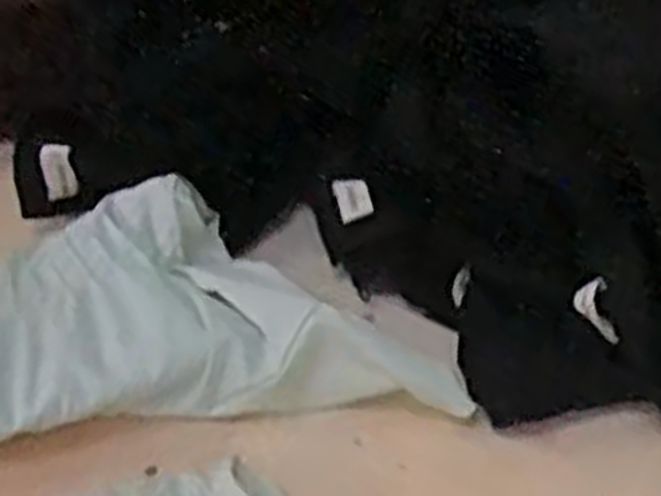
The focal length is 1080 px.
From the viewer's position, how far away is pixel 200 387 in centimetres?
59.3

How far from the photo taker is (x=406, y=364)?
1.949 ft

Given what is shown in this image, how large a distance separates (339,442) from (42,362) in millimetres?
169

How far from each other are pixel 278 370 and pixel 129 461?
0.305 feet

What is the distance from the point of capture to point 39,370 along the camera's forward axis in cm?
59.3

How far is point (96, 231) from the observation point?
660 mm

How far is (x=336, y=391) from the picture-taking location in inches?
23.41

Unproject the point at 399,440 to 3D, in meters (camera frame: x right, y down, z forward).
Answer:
(0.036, 0.101, 0.586)

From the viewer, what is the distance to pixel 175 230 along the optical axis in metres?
0.651

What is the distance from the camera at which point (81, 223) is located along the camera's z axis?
667 millimetres

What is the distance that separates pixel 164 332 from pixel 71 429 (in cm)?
7.0

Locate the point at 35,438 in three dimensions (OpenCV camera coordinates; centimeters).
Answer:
(-15.7, 10.1, 57.7)

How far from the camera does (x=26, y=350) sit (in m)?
0.606

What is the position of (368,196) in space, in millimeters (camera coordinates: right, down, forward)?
(25, -34, 708)

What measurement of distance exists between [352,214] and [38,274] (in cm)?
20.2

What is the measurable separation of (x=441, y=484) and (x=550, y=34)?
28.2 centimetres

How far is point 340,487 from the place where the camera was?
0.567 metres
